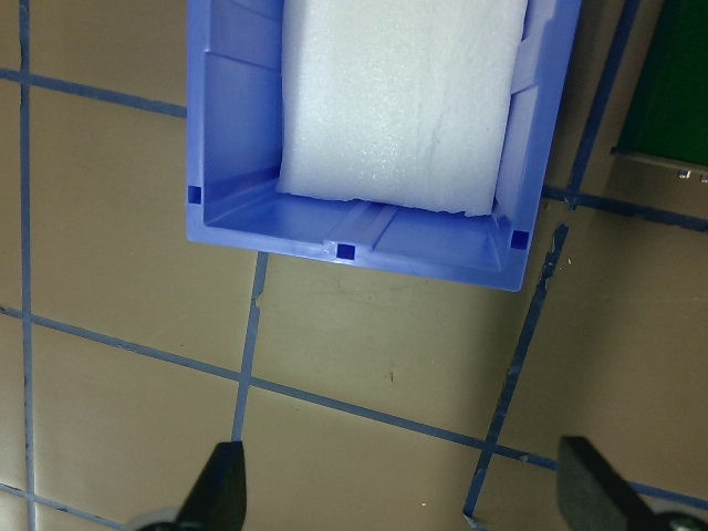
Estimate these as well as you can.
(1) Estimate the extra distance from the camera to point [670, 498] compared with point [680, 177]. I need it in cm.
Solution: 7.9cm.
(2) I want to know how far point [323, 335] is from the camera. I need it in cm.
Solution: 47.3cm.
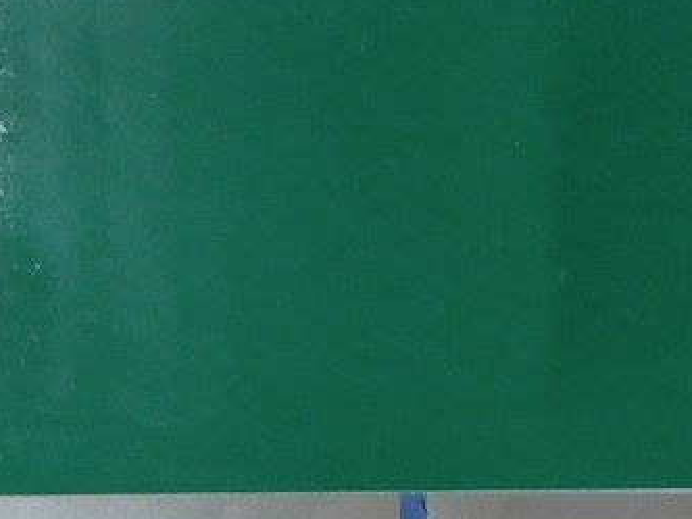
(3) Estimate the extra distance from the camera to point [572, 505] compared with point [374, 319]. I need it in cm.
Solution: 7.1cm.
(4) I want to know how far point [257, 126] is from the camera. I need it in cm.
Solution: 26.8cm.
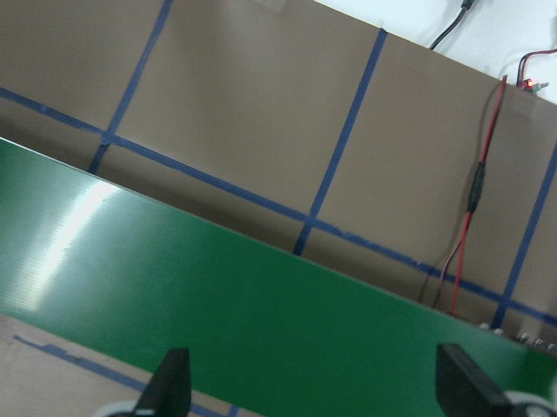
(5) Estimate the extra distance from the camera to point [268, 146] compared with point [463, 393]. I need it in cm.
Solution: 32.4cm.
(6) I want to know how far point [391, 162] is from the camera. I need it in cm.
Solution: 45.0cm.
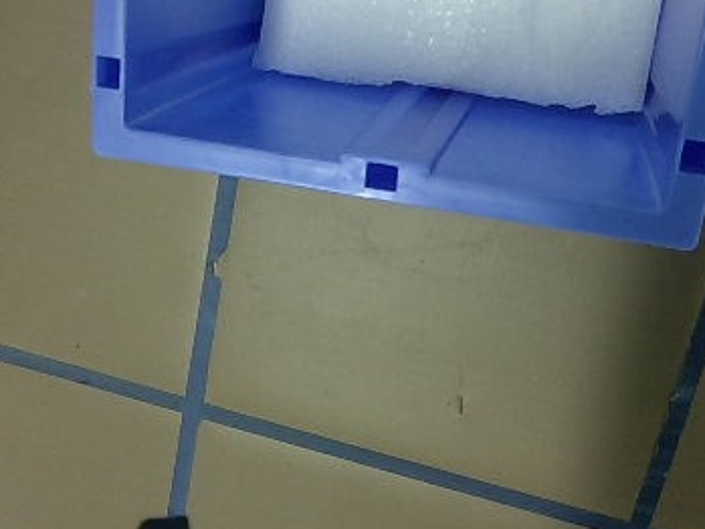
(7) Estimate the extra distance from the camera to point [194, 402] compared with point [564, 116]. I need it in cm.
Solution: 13.1cm.
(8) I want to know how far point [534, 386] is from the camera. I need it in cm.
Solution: 46.7cm.
